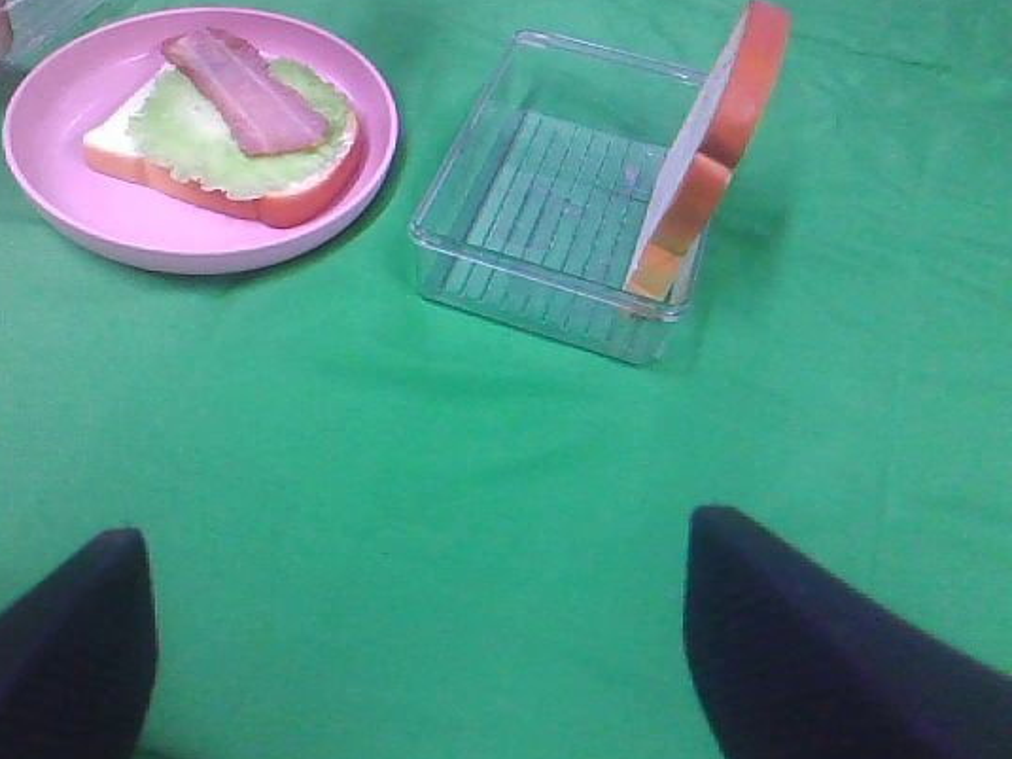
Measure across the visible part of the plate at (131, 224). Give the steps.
True span ≈ 20.2 cm
Edge pixels: (4, 140), (396, 140)
Span in pixels = 396 - 4 = 392 px
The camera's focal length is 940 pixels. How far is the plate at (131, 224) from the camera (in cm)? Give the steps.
Depth = focal length × true span / span in pixels = 940 × 20.2 / 392 = 48.4 cm
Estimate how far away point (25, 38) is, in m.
0.59
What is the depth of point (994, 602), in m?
0.38
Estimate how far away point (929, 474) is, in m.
0.42
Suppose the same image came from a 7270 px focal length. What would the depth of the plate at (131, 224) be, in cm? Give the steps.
Depth = focal length × true span / span in pixels = 7270 × 20.2 / 392 = 374.6 cm
